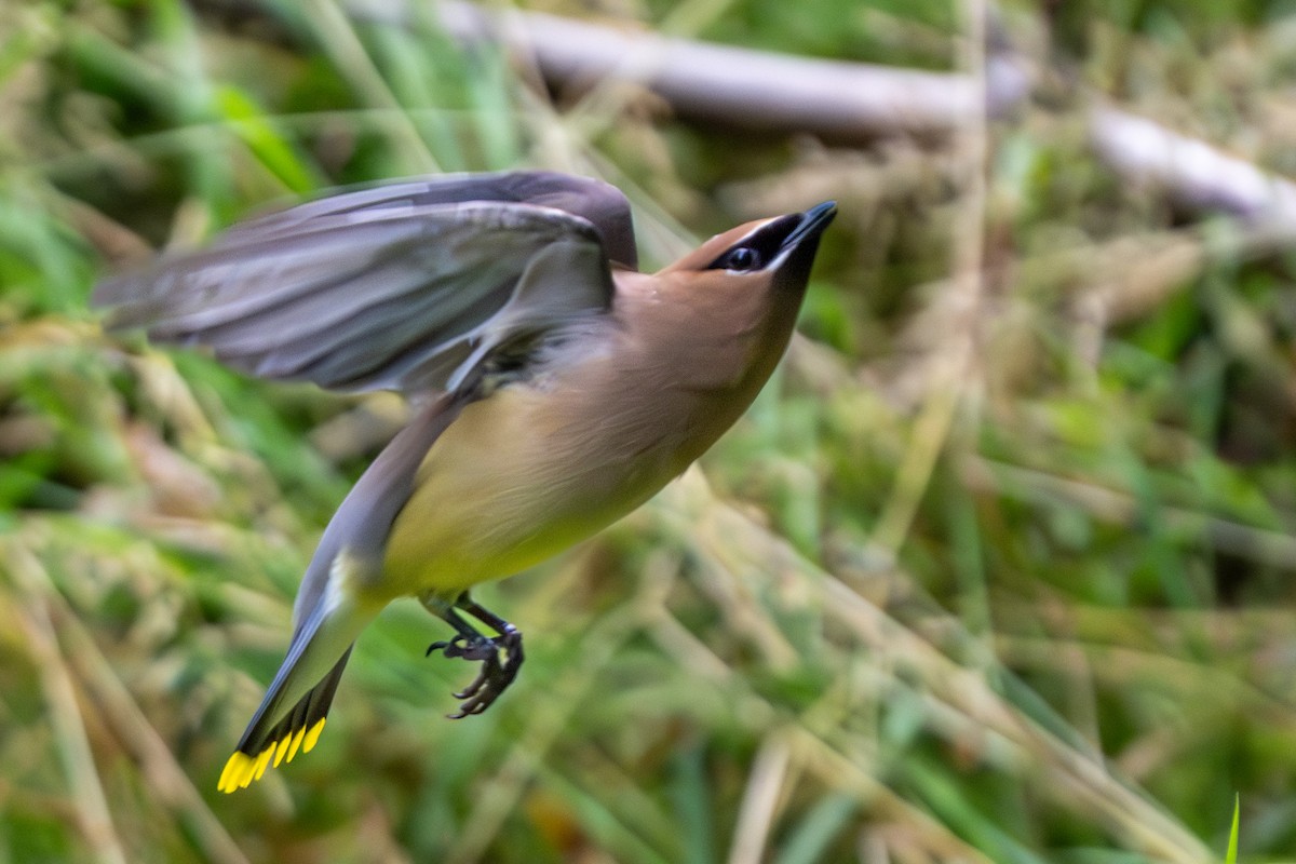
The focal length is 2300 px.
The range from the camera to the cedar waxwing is 443 mm.
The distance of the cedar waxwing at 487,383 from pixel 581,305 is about 33 mm.
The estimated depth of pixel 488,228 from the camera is 397 mm.
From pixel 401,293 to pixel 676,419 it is 55 mm.
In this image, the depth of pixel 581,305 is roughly 419 mm.
